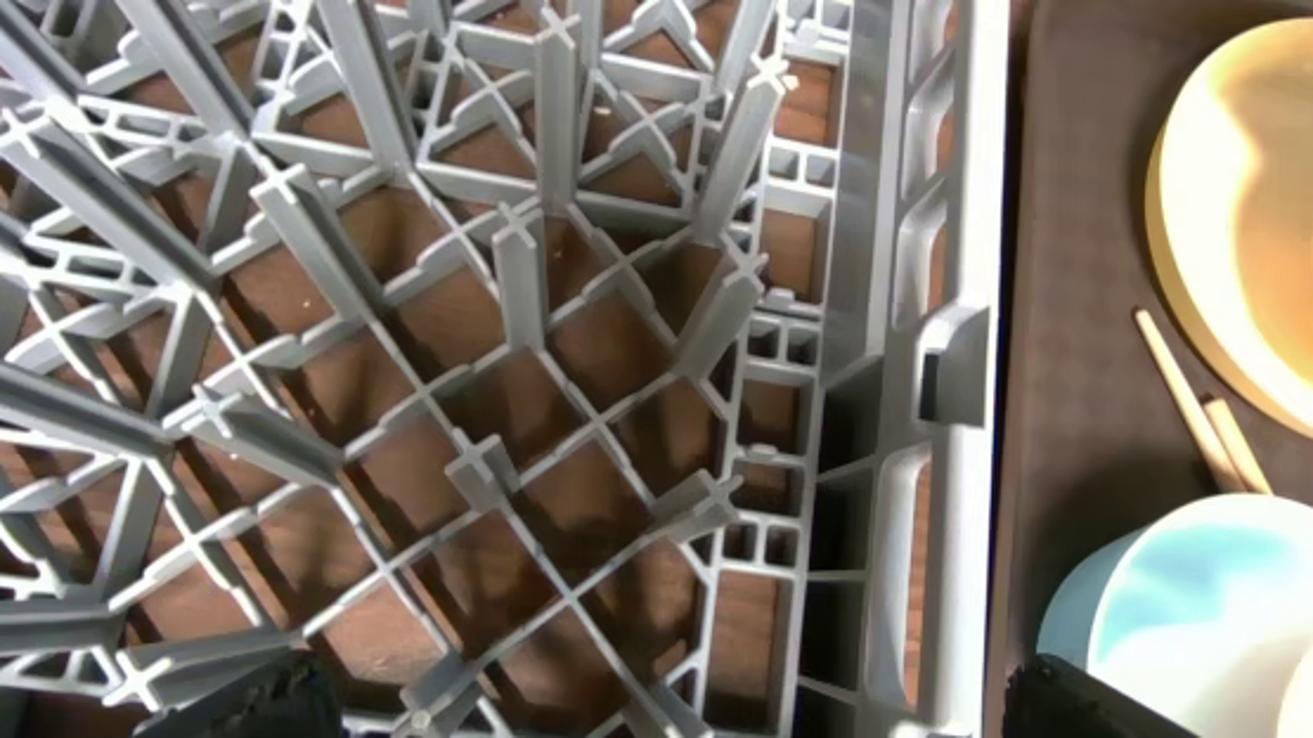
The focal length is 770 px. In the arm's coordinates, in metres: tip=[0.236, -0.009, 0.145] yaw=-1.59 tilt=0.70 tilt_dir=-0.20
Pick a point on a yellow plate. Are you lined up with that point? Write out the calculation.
Yellow plate: pixel (1297, 95)
Going straight down, the gripper lands at: (590, 647)
Error right in the image ≈ 0.284 m
Error up in the image ≈ 0.219 m
Image right, in the arm's axes = (cos(yaw), sin(yaw)) = (cos(-1.59), sin(-1.59)) = (-0.019, -1.000)
Image up, in the arm's axes = (-sin(yaw), cos(yaw)) = (1.000, -0.019)
Move = error right * image right + error up * image up = 0.284 * (-0.019, -1.000) + 0.219 * (1.000, -0.019) = (0.214, -0.288) m
New position = tip + move = (0.236, -0.009) + (0.214, -0.288) = (0.450, -0.297) m
Length of the move = sqrt(0.214^2 + (-0.288)^2) = 0.359 m
Lined up (within 0.02 m)? 0.359 >= 0.02, so no
